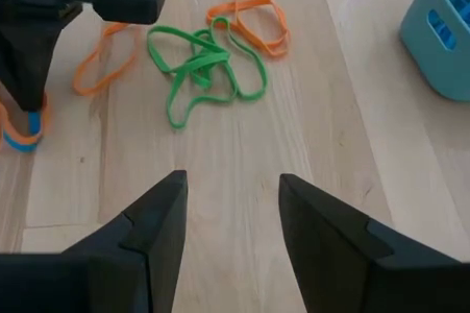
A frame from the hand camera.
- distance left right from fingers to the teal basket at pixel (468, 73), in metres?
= 0.169 right
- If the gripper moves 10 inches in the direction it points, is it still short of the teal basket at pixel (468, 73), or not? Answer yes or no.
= no
